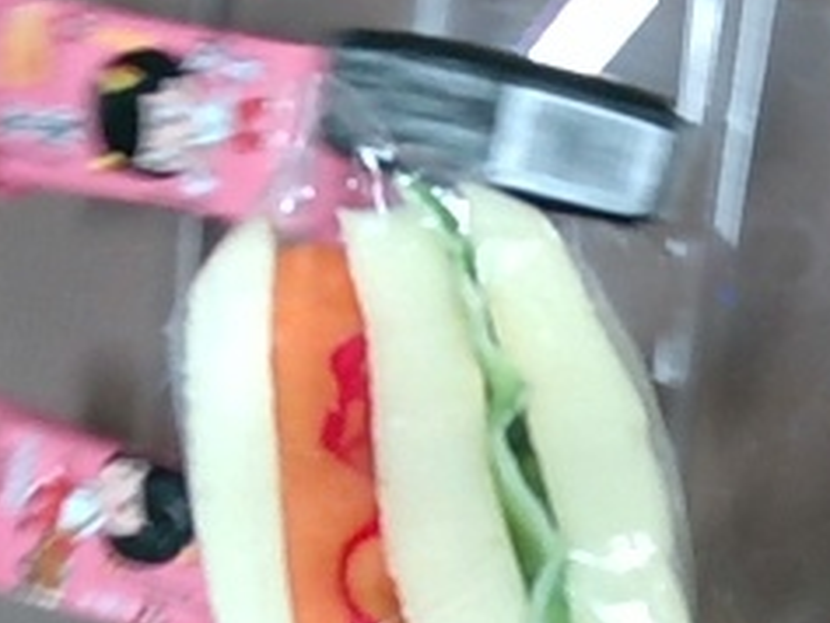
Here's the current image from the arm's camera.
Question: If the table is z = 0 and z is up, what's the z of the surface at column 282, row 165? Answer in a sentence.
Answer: Relative to the table, the height of the surface at column 282, row 165 is 2.7 inches.

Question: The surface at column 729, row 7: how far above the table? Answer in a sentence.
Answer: Relative to the table, the height of the surface at column 729, row 7 is 0.0 inches.

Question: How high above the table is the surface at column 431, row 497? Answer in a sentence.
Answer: The surface at column 431, row 497 is 11.5 inches above the table.

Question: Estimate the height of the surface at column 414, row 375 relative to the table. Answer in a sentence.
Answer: Relative to the table, the height of the surface at column 414, row 375 is 11.3 inches.

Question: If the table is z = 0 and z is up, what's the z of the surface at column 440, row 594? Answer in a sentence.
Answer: Relative to the table, the height of the surface at column 440, row 594 is 11.7 inches.

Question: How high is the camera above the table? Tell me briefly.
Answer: The lens's height over the table is 16.4 inches.

